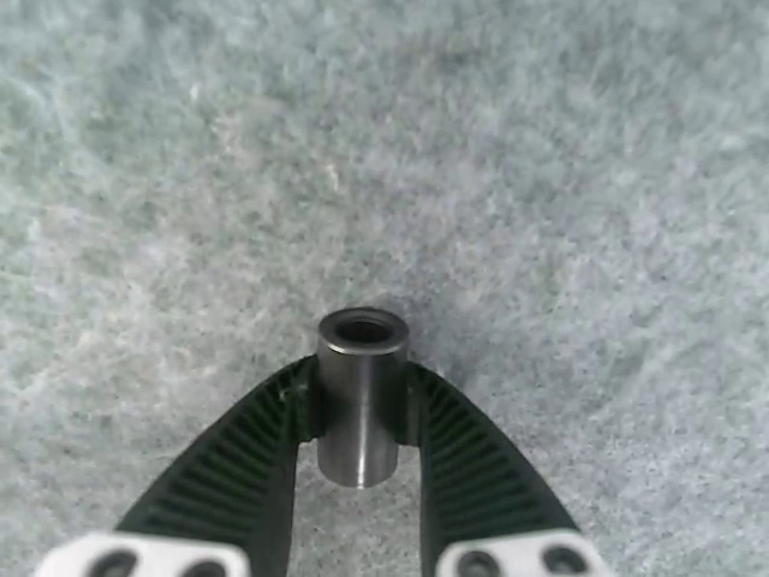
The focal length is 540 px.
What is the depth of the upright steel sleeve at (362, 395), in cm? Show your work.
True size ≈ 3.9 cm
Endpoints: (362, 308), (362, 487)
Size in pixels = 487 - 308 = 179 px
Distance = focal length · true size / size in pixels = 540 · 3.9 / 179 = 11.8 cm
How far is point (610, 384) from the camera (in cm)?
13.1
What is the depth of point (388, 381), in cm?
10.9
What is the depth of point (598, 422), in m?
0.13
